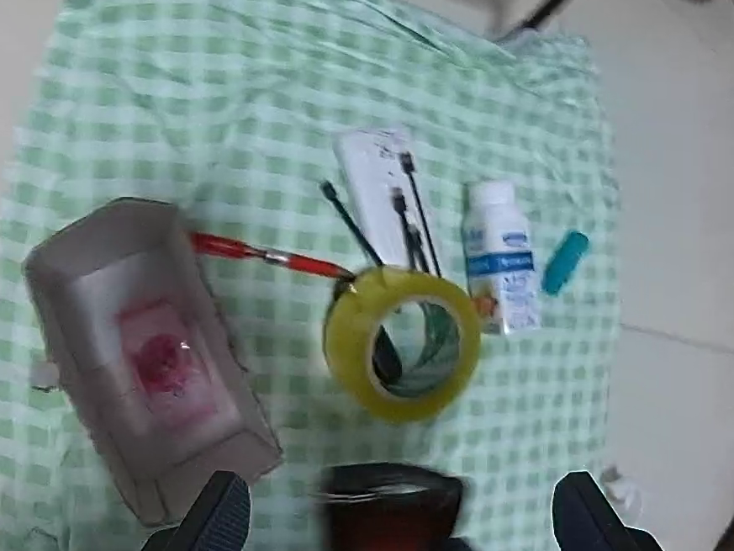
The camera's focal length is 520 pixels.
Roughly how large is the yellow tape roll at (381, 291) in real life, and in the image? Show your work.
Actual span ≈ 12.4 cm
Edges: (343, 293), (462, 388)
Span in the image = √((462 − 343)² + (388 − 293)²) = 152 px
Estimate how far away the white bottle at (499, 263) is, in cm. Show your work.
Actual span ≈ 13.3 cm
Edges: (486, 182), (511, 332)
Span in the image = √((511 − 486)² + (332 − 182)²) = 152 px
Distance = focal length × actual span / span in the image = 520 × 13.3 / 152 = 45.5 cm
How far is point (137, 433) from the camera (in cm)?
32.6
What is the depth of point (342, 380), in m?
0.391
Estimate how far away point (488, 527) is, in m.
0.489
